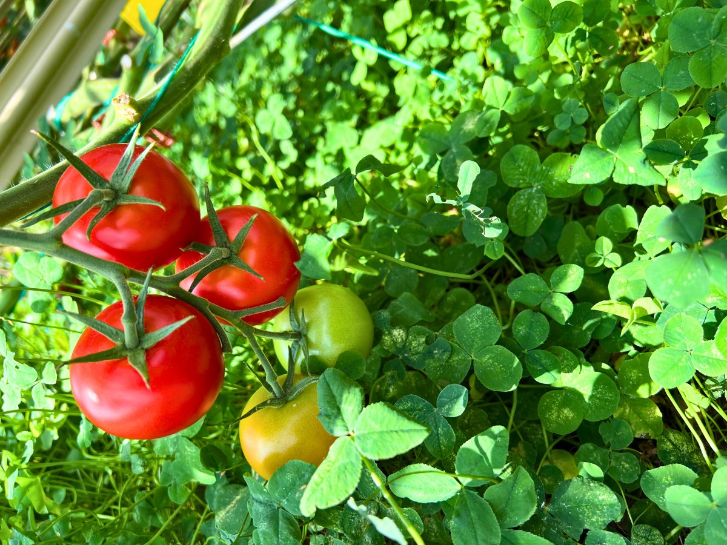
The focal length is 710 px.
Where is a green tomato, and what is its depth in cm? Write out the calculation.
Pixel: (327, 324)
Edge pixels: (275, 330), (370, 317)
Apparent size = sqrt((370 - 275)^2 + (330 - 317)^2) = 96 px
Physical size: about 5.3 cm
Distance = focal length * physical size / apparent size = 710 * 5.3 / 96 = 39.2 cm
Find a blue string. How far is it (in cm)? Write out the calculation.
Pixel: (371, 47)
Edge pixels: (294, 15), (453, 80)
Apparent size = sqrt((453 - 294)^2 + (80 - 15)^2) = 172 px
Physical size: about 12.6 cm
Distance = focal length * physical size / apparent size = 710 * 12.6 / 172 = 52.0 cm
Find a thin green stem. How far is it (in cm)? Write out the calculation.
Pixel: (411, 264)
Edge pixels: (334, 243), (479, 275)
Apparent size = sqrt((479 - 334)^2 + (275 - 243)^2) = 148 px
Physical size: about 8.5 cm
Distance = focal length * physical size / apparent size = 710 * 8.5 / 148 = 40.8 cm
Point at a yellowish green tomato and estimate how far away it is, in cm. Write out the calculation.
Pixel: (283, 431)
Edge pixels: (242, 452), (317, 413)
Apparent size = sqrt((317 - 242)^2 + (452 - 413)^2) = 85 px
Physical size: about 4.3 cm
Distance = focal length * physical size / apparent size = 710 * 4.3 / 85 = 35.9 cm
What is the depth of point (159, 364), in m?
0.31
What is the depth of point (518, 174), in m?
0.38
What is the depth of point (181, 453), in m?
0.40
